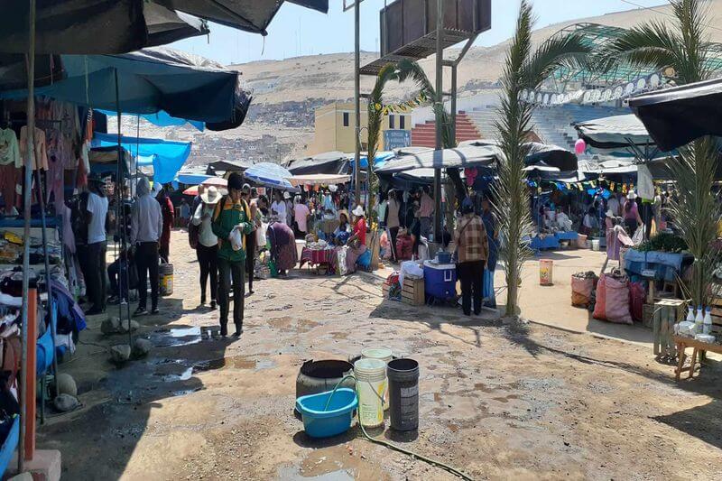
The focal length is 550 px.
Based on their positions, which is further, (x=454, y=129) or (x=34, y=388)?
(x=454, y=129)

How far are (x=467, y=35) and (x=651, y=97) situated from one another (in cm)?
782

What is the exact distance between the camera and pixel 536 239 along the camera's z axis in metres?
15.8

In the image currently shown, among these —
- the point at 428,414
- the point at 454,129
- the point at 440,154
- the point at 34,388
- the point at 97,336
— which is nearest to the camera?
the point at 34,388

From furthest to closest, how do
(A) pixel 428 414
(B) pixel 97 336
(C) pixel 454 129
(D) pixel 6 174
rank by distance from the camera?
1. (C) pixel 454 129
2. (B) pixel 97 336
3. (D) pixel 6 174
4. (A) pixel 428 414

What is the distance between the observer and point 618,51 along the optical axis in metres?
7.39

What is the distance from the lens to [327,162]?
20109 mm

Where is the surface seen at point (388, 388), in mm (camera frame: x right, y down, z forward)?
(219, 1179, 4387)

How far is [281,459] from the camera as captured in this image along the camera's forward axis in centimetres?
382

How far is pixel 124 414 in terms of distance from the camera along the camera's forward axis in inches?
181

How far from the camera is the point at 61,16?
135 inches

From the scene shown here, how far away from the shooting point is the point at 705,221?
583 cm

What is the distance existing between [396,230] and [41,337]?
10.9 metres

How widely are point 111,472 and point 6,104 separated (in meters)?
4.29

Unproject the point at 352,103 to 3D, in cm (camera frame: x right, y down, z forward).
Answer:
(-77, -1227, 4928)

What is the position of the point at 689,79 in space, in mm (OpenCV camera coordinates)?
(3659, -1792, 6145)

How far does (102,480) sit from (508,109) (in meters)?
6.54

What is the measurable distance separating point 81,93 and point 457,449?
20.2 feet

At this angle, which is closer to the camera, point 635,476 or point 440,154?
point 635,476

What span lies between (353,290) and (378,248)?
231cm

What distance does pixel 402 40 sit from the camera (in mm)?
13680

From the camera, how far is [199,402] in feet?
15.8

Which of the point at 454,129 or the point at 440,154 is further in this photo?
the point at 454,129
